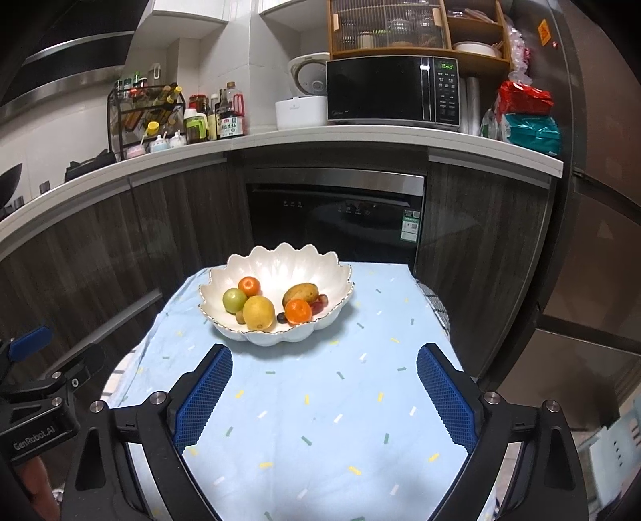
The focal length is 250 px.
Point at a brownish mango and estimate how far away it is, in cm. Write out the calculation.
Pixel: (301, 293)
Endpoints: (283, 298), (318, 290)
Size in the image = sqrt((318 - 283)^2 + (298 - 290)^2) = 36 px
Real size: about 6.7 cm
Depth = focal length * real size / size in the image = 250 * 6.7 / 36 = 46.5 cm
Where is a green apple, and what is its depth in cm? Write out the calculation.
Pixel: (234, 299)
Endpoints: (227, 312), (239, 288)
Size in the image = sqrt((239 - 227)^2 + (312 - 288)^2) = 27 px
Real size: about 4.9 cm
Depth = focal length * real size / size in the image = 250 * 4.9 / 27 = 45.4 cm
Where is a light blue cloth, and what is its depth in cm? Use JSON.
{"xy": [321, 393], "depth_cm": 30.8}
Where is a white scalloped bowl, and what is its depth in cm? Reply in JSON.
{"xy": [281, 265], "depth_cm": 54.7}
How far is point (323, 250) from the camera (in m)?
0.773
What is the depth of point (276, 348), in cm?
38.3
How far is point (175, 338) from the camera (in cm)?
38.7
